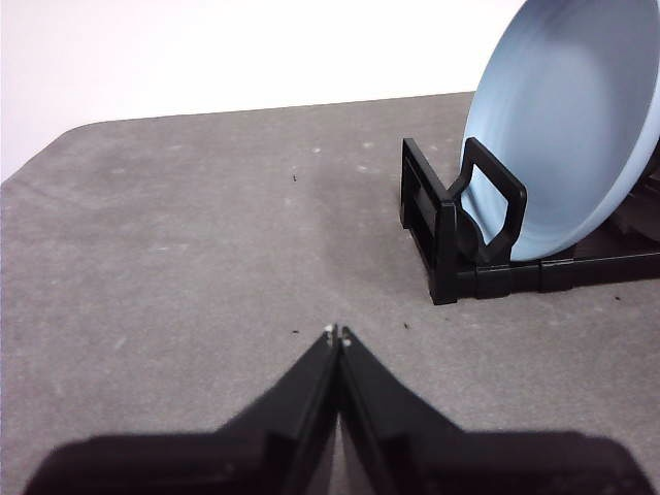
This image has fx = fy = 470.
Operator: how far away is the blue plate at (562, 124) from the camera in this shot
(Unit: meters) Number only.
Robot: 0.328
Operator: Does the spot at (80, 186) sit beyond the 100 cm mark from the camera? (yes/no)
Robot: no
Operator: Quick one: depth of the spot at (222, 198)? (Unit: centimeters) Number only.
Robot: 48.3
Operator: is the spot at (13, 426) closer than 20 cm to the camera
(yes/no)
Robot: no
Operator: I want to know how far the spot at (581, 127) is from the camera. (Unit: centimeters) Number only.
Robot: 31.1
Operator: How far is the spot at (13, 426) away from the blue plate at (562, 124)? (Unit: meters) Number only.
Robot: 0.390
